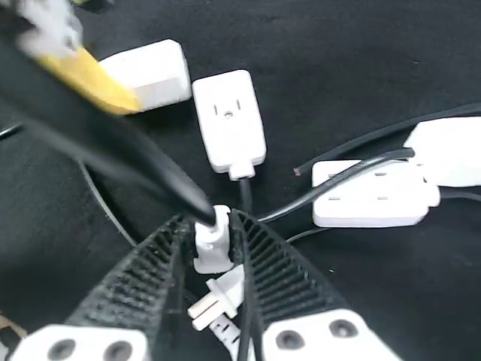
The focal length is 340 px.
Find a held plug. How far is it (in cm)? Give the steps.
Pixel: (212, 242)
Edge pixels: (195, 240), (229, 238)
Apparent span = sqrt((229 - 195)**2 + (240 - 238)**2) = 34 px
Actual span ~ 1.3 cm
Depth = focal length * actual span / apparent span = 340 * 1.3 / 34 = 13.0 cm
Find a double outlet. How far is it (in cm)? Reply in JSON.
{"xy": [372, 194], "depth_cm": 15.5}
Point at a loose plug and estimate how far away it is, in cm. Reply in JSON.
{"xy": [219, 295], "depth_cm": 15.8}
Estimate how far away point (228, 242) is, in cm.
12.8
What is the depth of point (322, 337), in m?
0.076
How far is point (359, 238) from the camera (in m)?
0.173
